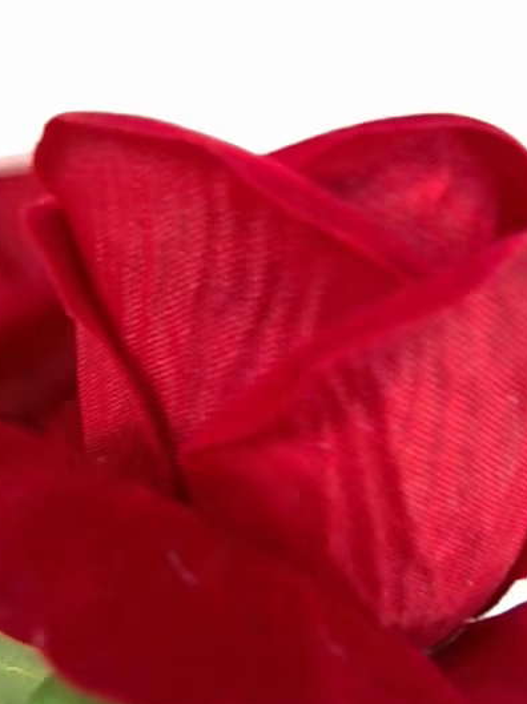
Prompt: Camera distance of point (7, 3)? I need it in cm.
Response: Approximately 14.5 cm.

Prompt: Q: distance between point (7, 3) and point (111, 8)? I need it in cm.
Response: Best guess: 2.9 cm.

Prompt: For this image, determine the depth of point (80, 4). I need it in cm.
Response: Point (80, 4) sits about 14.3 cm away.

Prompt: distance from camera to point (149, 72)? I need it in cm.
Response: Its depth is about 14.0 cm.

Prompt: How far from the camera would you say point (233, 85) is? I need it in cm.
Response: 13.8 cm, roughly.

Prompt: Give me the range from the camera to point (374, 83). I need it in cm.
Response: About 13.5 cm.

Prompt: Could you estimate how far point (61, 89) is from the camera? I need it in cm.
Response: Roughly 14.2 cm from the viewpoint.

